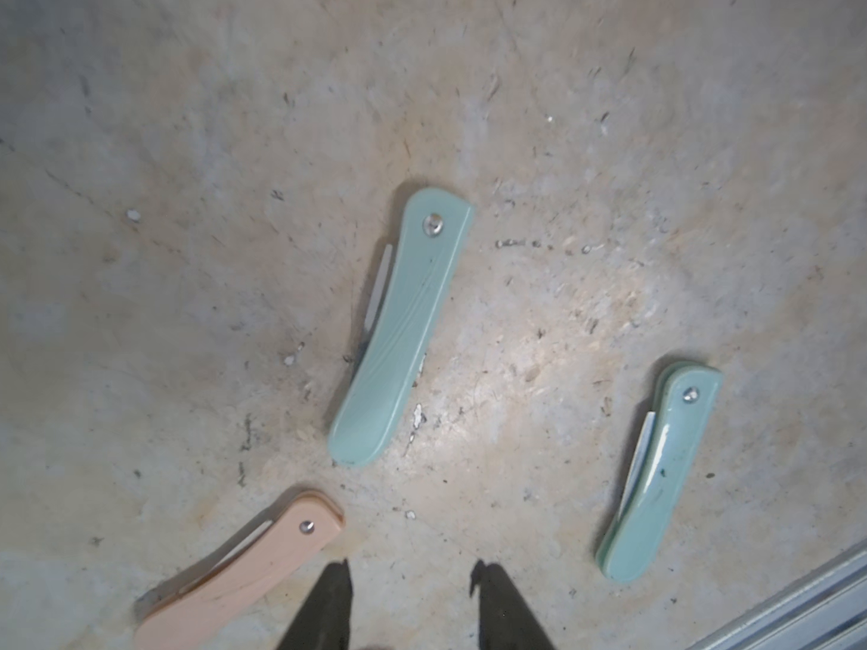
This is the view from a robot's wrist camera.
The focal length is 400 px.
To bring the teal knife @ (x=399, y=330) toward the pink knife @ (x=244, y=577), should the gripper drag it rightward in the image? -> no
With x counting up from the image's left edge, would assigning the teal knife @ (x=399, y=330)'s x to the pink knife @ (x=244, y=577) by mistake give an x that is too large or too small? -> too large
Sweeping your gaze down the frame from its upper edge, which would you notice first, the pink knife @ (x=244, y=577) or the teal knife @ (x=399, y=330)? -> the teal knife
